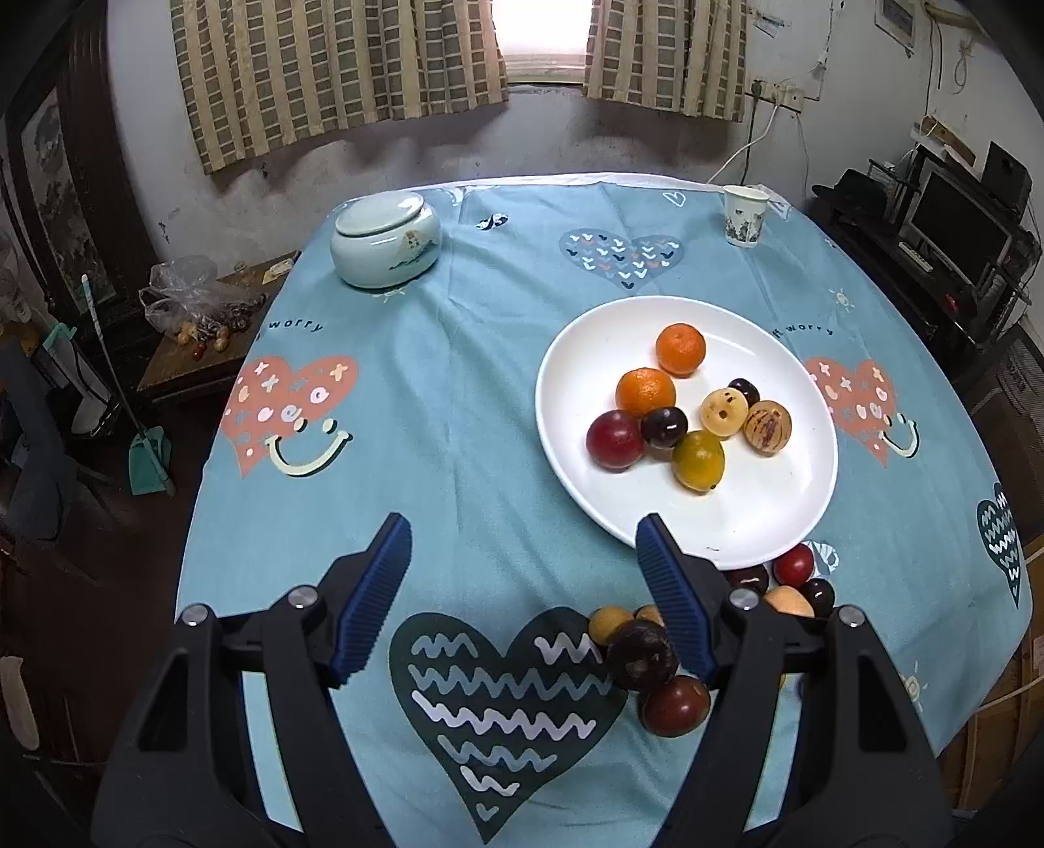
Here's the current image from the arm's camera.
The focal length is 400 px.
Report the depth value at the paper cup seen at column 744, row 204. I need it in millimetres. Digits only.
438
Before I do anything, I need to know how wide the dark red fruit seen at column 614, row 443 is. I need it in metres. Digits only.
0.04
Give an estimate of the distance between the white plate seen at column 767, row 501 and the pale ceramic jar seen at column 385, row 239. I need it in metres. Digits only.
0.43
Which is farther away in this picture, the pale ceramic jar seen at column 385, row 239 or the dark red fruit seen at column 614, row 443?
pale ceramic jar
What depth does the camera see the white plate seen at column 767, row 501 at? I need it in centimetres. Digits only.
26
